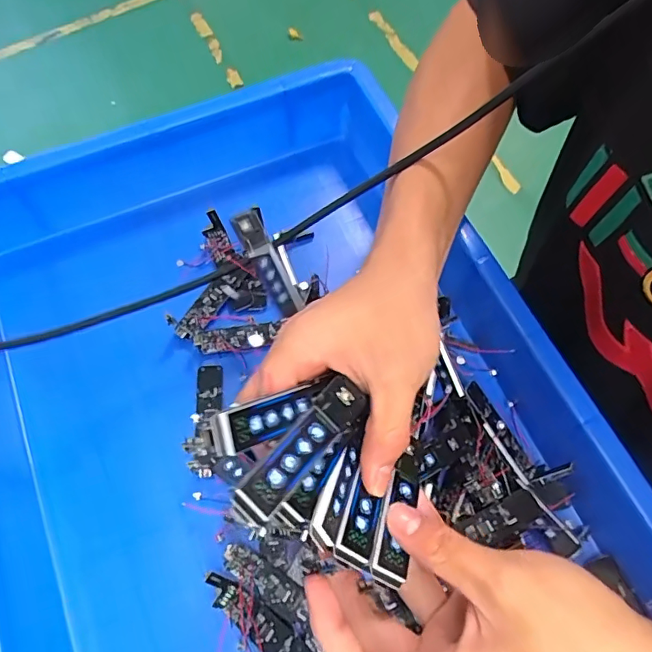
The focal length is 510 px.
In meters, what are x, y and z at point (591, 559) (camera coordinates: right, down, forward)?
(0.173, 0.152, 0.330)

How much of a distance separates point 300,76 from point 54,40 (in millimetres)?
1736

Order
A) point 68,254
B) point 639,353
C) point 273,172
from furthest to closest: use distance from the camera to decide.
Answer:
point 273,172, point 68,254, point 639,353

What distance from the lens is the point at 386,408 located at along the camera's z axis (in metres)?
0.233

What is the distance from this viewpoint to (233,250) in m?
0.415

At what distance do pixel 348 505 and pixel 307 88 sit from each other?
333 mm

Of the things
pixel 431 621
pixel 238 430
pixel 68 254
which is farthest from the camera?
pixel 68 254

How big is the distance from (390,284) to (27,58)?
1.977 m

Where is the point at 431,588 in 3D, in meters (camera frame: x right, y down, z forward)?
(0.051, 0.127, 0.245)

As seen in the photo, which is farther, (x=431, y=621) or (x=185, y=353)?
(x=185, y=353)

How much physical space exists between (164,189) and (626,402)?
40.2cm

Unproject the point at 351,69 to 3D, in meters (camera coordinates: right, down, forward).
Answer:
(0.021, -0.212, 0.418)

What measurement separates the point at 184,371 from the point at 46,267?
0.150 metres

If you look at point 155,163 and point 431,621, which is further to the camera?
point 155,163

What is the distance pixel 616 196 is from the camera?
28.9cm

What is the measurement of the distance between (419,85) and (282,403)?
236mm

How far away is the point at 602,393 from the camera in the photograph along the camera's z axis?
14.82 inches

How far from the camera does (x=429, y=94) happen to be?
32.7 cm

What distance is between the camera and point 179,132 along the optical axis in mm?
397

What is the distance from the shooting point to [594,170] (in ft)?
0.976

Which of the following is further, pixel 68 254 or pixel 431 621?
pixel 68 254

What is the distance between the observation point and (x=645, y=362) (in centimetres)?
31.0

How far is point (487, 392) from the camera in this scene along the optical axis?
0.376 meters
